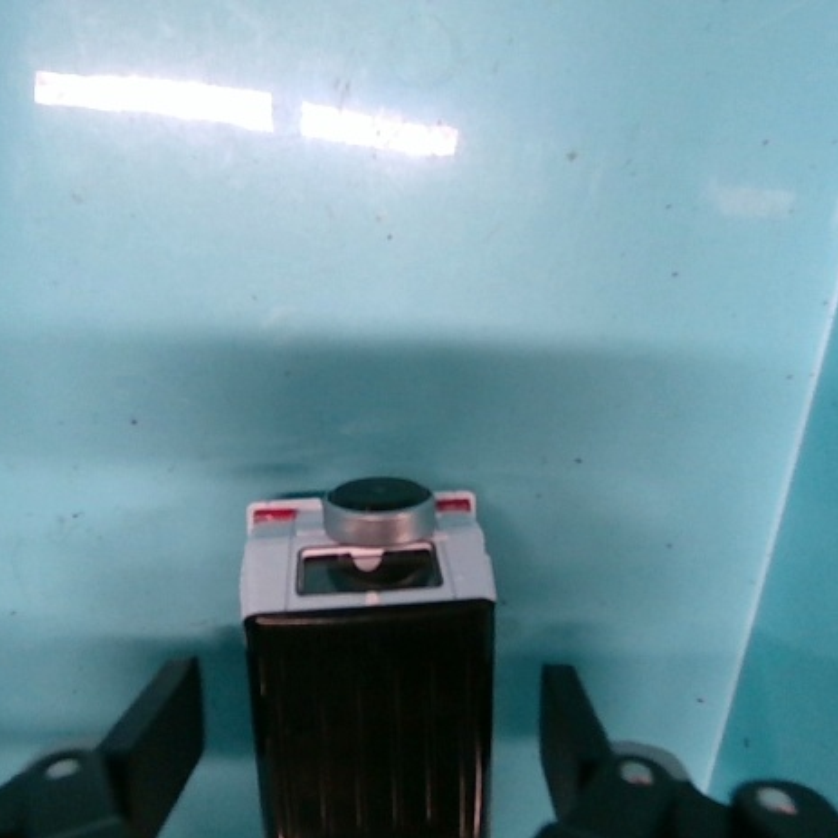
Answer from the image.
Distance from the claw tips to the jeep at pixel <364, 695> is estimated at 4.2 cm.
